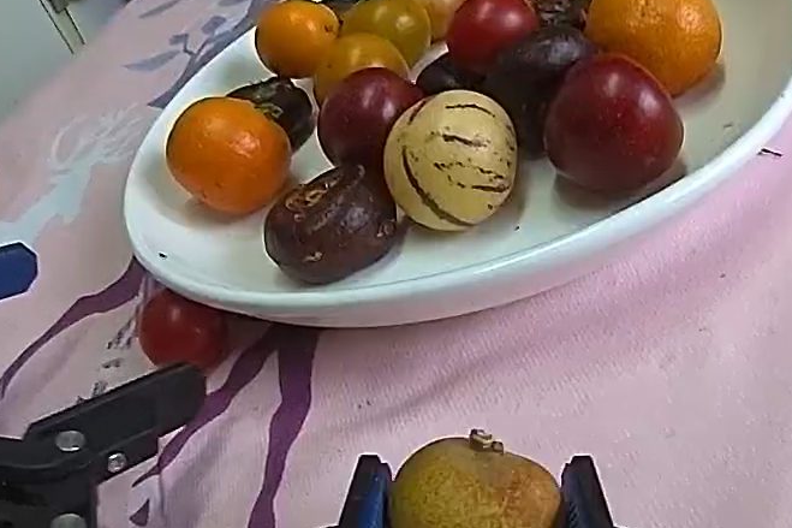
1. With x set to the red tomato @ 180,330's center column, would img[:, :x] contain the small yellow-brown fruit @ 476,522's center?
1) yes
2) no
2
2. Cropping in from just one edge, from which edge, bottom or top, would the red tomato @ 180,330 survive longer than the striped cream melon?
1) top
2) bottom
1
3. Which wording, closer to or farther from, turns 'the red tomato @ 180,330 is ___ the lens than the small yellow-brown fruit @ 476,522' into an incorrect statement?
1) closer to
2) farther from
1
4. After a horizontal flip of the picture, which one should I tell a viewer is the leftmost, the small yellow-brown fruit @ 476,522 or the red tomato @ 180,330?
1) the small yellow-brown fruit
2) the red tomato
1
